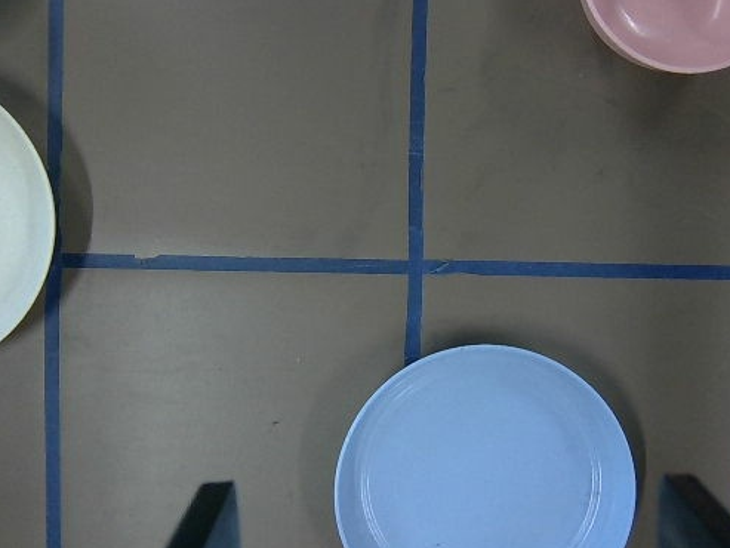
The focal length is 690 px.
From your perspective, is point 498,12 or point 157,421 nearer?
point 498,12

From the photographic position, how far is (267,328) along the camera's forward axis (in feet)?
1.568

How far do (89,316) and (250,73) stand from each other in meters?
0.199

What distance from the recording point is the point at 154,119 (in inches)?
18.37

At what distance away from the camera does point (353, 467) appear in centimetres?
47.3

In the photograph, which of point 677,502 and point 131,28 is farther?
point 131,28

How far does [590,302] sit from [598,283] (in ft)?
0.048

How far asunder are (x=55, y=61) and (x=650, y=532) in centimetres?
52.2

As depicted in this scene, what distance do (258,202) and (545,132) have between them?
20.0 centimetres

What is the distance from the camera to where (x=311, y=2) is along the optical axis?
456 mm

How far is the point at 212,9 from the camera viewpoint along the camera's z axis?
45.9 centimetres

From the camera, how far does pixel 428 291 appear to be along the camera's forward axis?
472mm

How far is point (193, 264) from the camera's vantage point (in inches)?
18.70

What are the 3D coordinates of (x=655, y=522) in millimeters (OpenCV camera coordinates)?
(203, 174, 482)

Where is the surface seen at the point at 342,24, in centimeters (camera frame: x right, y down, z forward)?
(-1.5, -16.7, 45.7)

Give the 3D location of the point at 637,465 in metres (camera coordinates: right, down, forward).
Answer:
(0.190, 0.134, 0.479)

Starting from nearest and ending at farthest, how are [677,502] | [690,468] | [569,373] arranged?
[677,502]
[569,373]
[690,468]

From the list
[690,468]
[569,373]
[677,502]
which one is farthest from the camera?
[690,468]

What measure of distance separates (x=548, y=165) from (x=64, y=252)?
334 mm

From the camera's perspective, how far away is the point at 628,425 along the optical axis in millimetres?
476

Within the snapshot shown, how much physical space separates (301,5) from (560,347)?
0.291 m

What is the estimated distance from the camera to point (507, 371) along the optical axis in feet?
1.523
